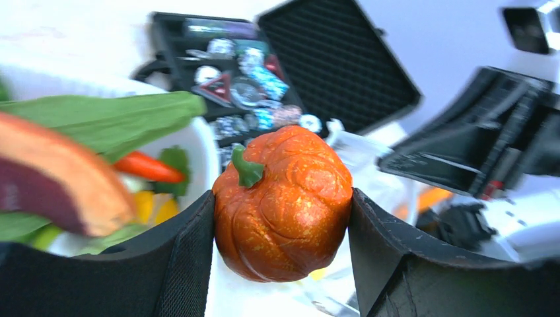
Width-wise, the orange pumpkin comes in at 61 mm.
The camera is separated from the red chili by 329 mm.
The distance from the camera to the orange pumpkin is 120 mm.
